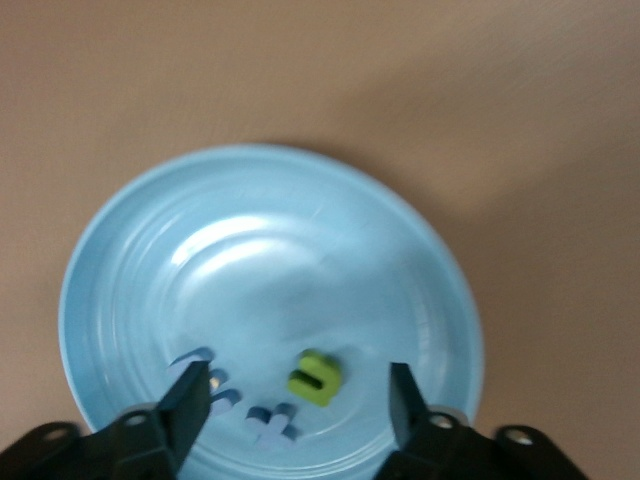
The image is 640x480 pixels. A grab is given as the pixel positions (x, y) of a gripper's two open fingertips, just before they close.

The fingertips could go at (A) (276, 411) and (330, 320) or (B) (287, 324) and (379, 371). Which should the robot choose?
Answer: A

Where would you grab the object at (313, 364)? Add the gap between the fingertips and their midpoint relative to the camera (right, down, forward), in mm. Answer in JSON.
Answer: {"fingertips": [[275, 354], [356, 396]], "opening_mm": 47, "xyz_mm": [-4, 67, 198]}

